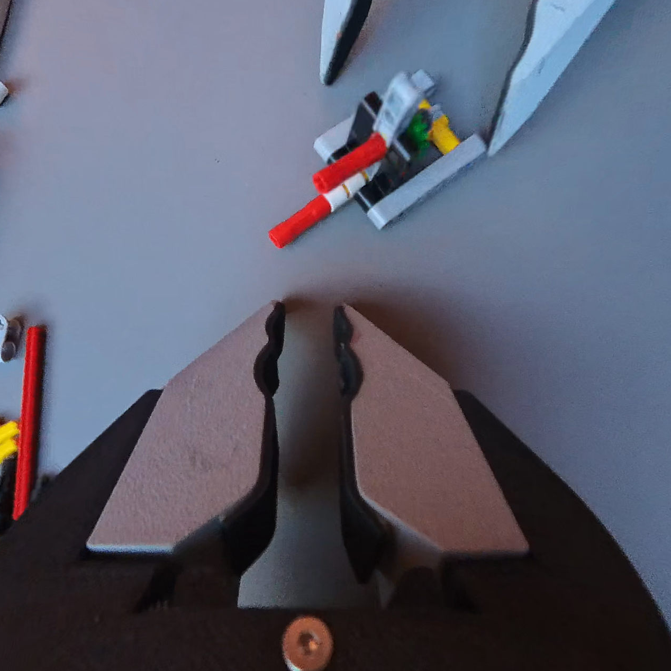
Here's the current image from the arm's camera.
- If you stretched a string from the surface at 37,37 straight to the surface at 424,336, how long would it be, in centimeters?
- That's roughly 19.8 cm.
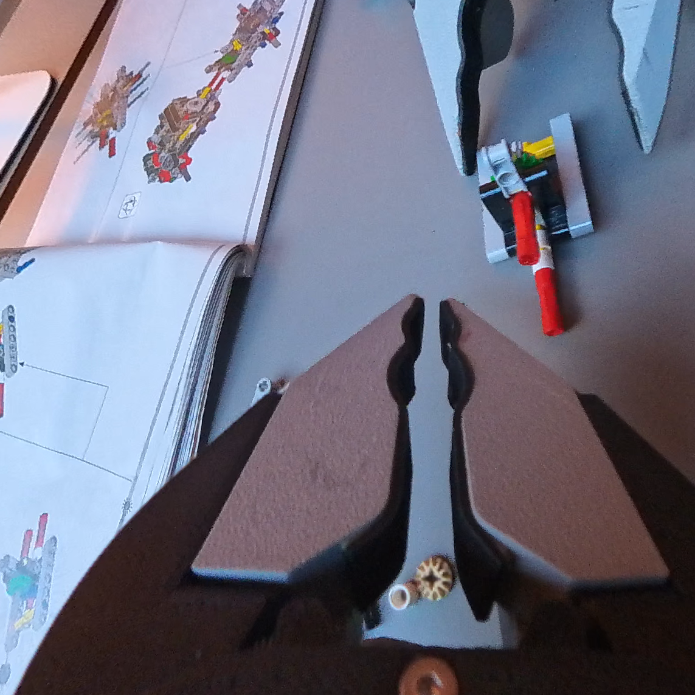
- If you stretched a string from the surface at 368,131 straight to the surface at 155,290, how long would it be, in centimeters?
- That's roughly 13.1 cm.
